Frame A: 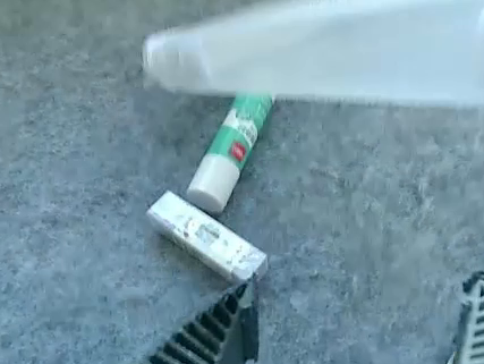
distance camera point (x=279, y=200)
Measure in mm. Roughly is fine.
258 mm
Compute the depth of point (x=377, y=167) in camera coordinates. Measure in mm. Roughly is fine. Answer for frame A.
264 mm
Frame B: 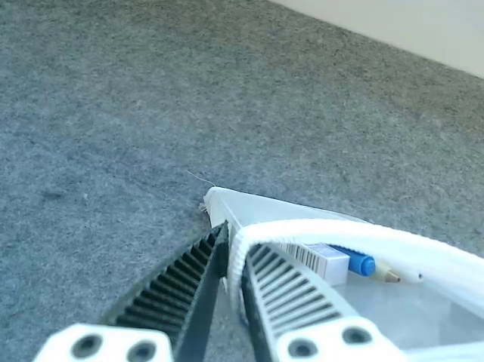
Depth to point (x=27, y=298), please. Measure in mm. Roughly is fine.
264 mm
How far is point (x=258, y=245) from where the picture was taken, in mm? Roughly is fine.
116 mm
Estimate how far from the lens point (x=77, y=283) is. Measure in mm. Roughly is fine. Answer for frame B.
273 mm
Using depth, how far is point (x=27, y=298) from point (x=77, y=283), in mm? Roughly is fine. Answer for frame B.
37 mm
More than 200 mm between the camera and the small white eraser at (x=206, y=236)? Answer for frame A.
yes
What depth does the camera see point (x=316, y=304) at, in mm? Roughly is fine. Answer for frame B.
89 mm
